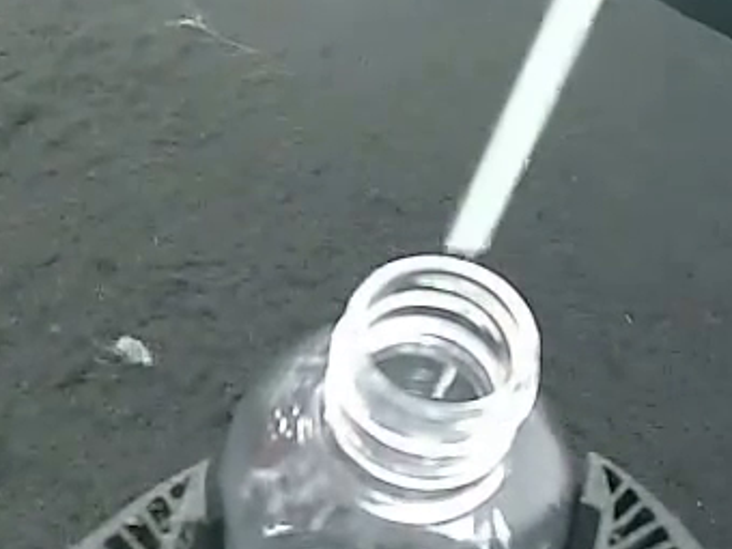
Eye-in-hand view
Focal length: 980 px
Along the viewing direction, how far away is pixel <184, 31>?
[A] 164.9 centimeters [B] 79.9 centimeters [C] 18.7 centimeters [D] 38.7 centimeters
D
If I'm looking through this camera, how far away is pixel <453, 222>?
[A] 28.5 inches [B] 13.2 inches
B
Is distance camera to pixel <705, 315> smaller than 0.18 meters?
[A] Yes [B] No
B
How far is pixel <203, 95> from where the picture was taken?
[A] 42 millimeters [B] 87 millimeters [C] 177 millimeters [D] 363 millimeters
D
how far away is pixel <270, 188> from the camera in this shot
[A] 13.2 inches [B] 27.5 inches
A
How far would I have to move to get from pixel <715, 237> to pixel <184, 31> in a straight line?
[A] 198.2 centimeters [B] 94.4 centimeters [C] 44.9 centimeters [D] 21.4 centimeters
D
